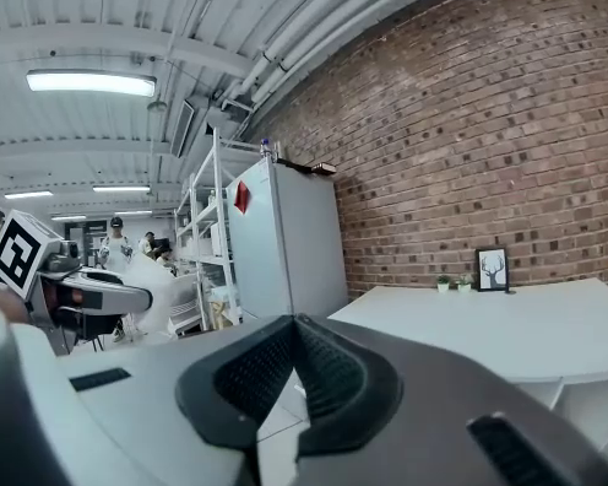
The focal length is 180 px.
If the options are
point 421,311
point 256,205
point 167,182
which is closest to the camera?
point 421,311

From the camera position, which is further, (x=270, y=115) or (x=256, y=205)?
(x=270, y=115)

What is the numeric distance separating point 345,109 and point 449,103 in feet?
2.278

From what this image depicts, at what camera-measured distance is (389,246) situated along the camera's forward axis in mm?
1082

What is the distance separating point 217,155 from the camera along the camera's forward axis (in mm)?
1174

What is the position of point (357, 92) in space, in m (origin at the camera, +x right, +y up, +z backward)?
(0.385, 1.033, -1.040)

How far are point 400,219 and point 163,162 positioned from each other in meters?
4.236

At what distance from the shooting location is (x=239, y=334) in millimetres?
79

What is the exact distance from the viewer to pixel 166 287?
0.648 ft

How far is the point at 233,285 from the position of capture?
1.254m

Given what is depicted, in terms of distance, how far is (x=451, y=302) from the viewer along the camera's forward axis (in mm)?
707

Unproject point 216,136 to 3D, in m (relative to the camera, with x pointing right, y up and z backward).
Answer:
(-0.652, 0.787, -1.172)

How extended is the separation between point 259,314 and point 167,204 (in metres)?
5.441

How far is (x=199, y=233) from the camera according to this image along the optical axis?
1974 millimetres

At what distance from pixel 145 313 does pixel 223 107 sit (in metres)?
2.174

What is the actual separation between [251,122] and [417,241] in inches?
87.86

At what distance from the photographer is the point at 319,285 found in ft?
3.480

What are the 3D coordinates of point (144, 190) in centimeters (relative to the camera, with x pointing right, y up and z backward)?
(-355.5, 110.8, -322.4)

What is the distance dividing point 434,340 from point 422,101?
1.158 meters

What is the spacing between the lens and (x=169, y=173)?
3555mm

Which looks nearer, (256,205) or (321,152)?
(256,205)

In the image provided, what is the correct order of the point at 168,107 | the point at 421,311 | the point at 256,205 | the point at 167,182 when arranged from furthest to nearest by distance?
the point at 167,182 > the point at 168,107 > the point at 256,205 > the point at 421,311

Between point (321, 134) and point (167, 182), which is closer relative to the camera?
point (321, 134)
